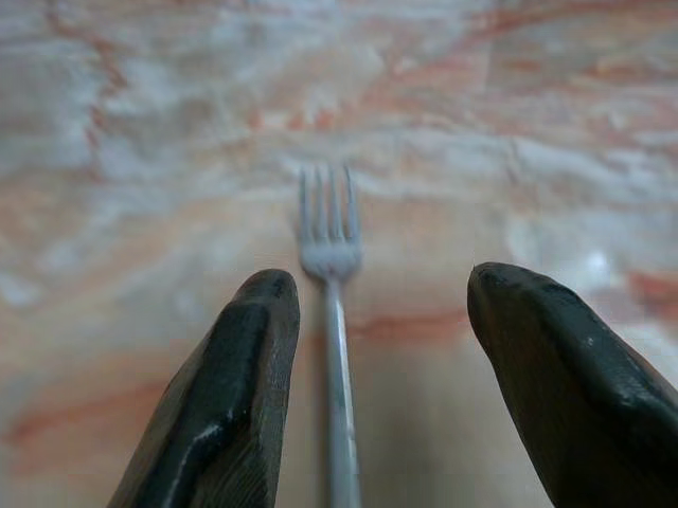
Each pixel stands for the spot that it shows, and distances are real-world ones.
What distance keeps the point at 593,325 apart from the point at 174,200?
7.06 inches

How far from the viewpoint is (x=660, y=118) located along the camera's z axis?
0.772ft

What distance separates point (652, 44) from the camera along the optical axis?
12.69 inches

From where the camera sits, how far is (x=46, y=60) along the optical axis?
0.368 meters

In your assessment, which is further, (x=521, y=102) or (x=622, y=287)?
(x=521, y=102)

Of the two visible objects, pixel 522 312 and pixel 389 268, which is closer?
pixel 522 312

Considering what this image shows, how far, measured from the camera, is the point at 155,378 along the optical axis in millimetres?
128

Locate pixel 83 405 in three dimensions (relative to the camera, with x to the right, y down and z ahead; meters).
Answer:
(-0.074, 0.045, 0.123)

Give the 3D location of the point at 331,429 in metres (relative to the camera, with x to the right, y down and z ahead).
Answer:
(-0.002, 0.048, 0.114)

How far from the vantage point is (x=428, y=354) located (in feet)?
0.425

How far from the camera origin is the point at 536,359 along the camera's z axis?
0.070 m

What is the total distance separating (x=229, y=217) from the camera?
18.6cm

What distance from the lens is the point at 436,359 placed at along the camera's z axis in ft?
0.421

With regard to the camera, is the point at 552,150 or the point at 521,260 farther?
the point at 552,150

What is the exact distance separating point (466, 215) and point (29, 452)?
16.6cm

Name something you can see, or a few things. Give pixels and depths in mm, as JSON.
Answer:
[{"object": "silver fork", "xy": [331, 265], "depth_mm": 159}]

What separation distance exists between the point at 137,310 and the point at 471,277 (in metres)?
0.113
